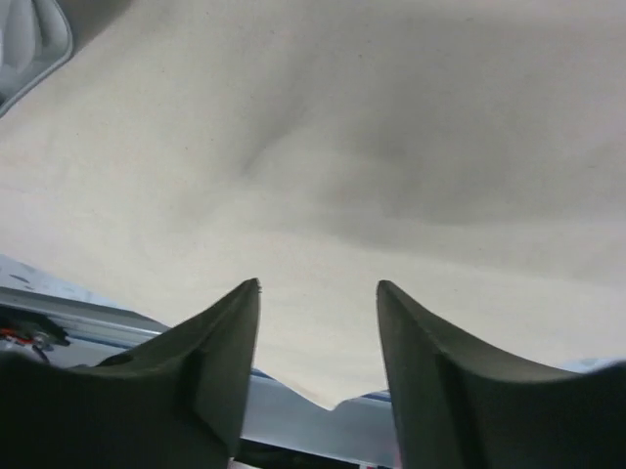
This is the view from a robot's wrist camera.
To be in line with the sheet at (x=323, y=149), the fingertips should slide 0.002 m to the right.
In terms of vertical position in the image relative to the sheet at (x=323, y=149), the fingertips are further down.
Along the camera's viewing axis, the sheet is 0.146 m out.
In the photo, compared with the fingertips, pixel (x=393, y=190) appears higher.
